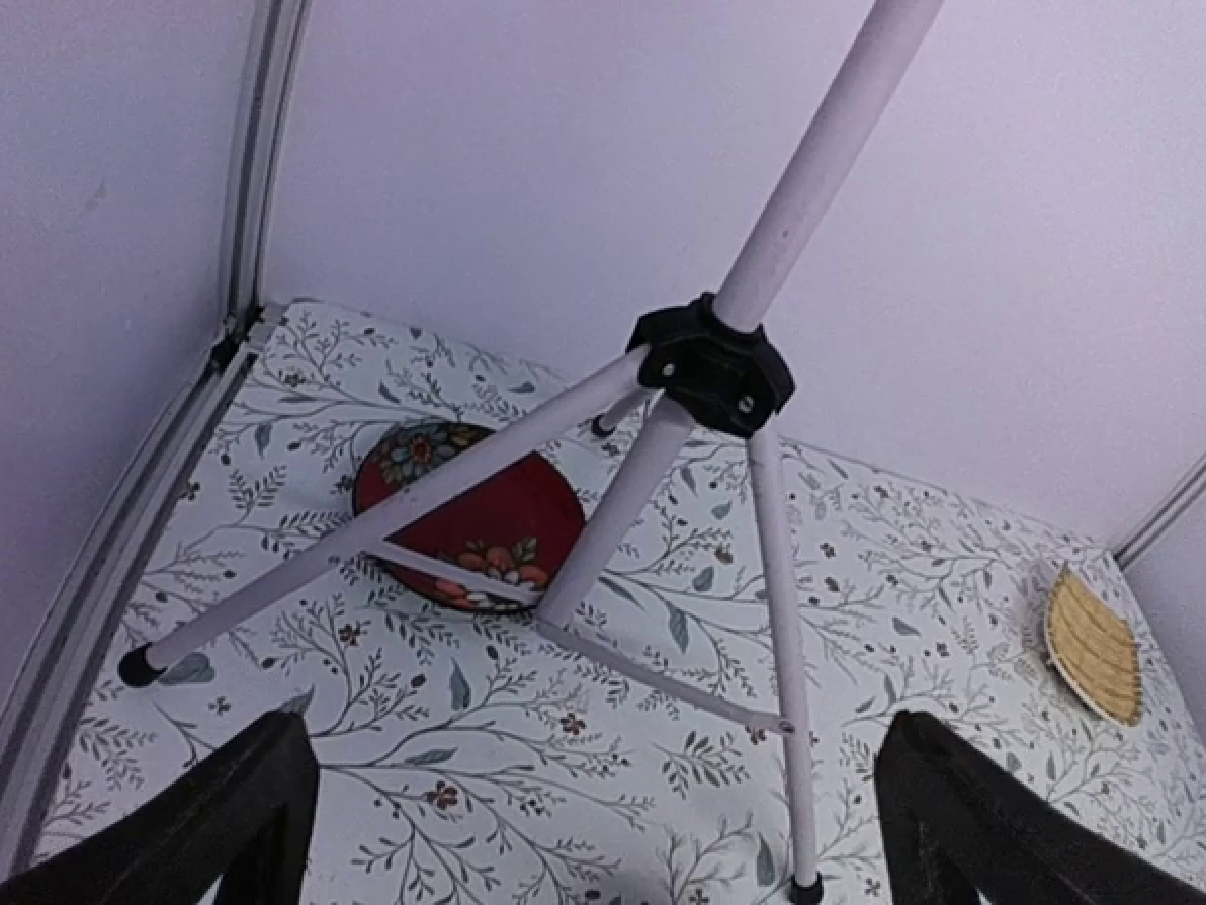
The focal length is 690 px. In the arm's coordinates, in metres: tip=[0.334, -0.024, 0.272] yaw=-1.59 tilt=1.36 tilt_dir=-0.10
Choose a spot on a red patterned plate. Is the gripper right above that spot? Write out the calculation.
Red patterned plate: pixel (512, 529)
Going straight down, the gripper lands: below the picture
Offset right in the picture ≈ 0.039 m
Offset up in the picture ≈ 0.268 m
Picture right, in the arm's axes = (cos(yaw), sin(yaw)) = (cos(-1.59), sin(-1.59)) = (-0.019, -1.000)
Picture up, in the arm's axes = (-sin(yaw), cos(yaw)) = (1.000, -0.019)
Move = offset right × picture right + offset up × picture up = 0.039 × (-0.019, -1.000) + 0.268 × (1.000, -0.019) = (0.267, -0.044) m
Goal = tip + move = (0.334, -0.024) + (0.267, -0.044) = (0.601, -0.068) m
Length of the move = √(0.267² + (-0.044)²) = 0.271 m
Lined up (within 0.02 m)? 0.271 ≥ 0.02, so no
